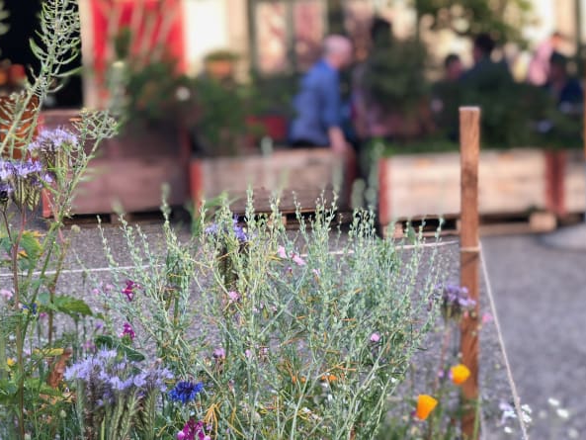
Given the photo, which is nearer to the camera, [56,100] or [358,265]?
[358,265]

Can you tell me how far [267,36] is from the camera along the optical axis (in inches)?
447

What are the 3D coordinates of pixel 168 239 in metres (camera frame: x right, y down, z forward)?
(-0.23, 0.04, 1.99)

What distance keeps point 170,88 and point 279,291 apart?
6124 mm

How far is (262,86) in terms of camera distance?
30.7 feet

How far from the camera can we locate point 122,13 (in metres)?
10.1

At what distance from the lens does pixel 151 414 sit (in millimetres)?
1718

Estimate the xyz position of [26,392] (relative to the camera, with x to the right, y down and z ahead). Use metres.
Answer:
(-0.53, 0.34, 2.13)

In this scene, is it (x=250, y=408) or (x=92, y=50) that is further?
(x=92, y=50)

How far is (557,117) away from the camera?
8.70 m

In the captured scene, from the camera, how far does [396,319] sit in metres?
2.07

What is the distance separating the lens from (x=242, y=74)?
8998mm

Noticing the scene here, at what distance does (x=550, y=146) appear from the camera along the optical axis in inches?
340

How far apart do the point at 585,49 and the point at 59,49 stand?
7.13m

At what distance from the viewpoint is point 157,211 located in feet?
8.34

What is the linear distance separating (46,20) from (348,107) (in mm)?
6849

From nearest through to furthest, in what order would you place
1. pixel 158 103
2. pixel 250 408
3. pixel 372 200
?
pixel 250 408 < pixel 372 200 < pixel 158 103

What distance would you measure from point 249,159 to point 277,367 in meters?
6.23

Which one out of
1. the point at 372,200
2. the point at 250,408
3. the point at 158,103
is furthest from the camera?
the point at 158,103

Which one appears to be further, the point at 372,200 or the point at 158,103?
the point at 158,103

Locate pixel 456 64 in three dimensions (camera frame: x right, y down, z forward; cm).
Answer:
(137, -130, 898)

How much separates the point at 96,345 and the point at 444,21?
24.7 feet

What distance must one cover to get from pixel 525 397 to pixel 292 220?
2348 millimetres
